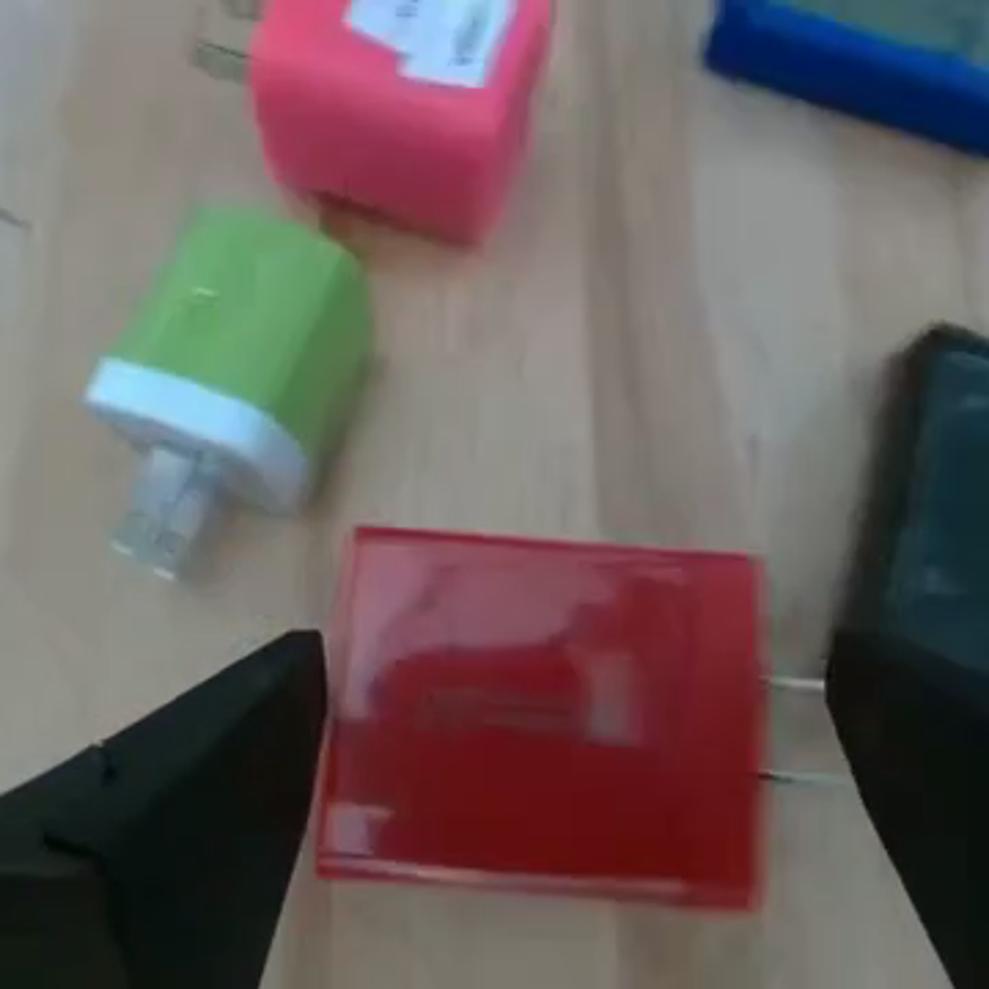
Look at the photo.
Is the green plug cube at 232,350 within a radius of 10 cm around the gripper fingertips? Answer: yes
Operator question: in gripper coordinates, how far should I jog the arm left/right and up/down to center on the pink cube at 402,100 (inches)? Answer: left: 0.9 in; up: 2.6 in
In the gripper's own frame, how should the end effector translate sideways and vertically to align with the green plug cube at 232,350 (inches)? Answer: left: 1.8 in; up: 1.3 in
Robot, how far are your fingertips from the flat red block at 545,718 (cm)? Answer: 1.1 cm
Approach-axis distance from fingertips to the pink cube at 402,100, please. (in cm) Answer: 4.5 cm
